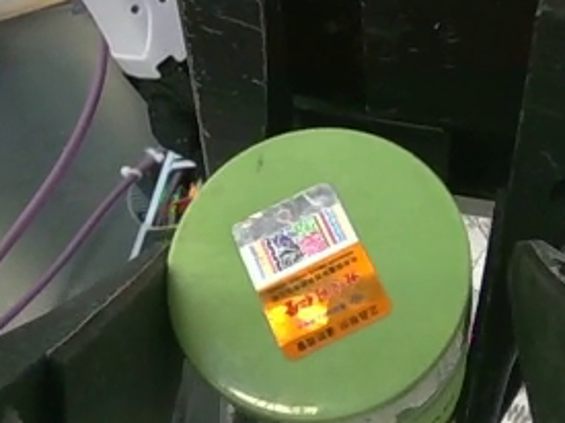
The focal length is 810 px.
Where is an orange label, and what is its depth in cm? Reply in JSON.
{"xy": [331, 298], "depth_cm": 12.4}
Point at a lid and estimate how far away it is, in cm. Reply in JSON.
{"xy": [377, 196], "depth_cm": 13.1}
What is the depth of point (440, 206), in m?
0.129
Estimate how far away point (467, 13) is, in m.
0.175
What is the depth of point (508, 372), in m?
0.179
